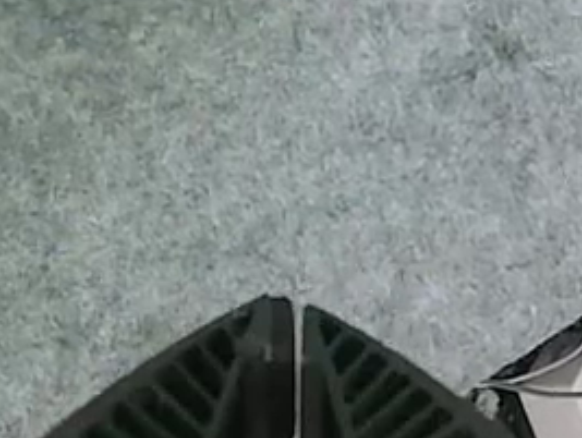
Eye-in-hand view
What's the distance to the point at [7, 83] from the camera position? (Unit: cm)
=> 27.1cm
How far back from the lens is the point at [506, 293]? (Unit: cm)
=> 34.4cm
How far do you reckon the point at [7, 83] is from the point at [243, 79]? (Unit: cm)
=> 6.8cm
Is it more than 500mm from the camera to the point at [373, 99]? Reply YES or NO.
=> NO
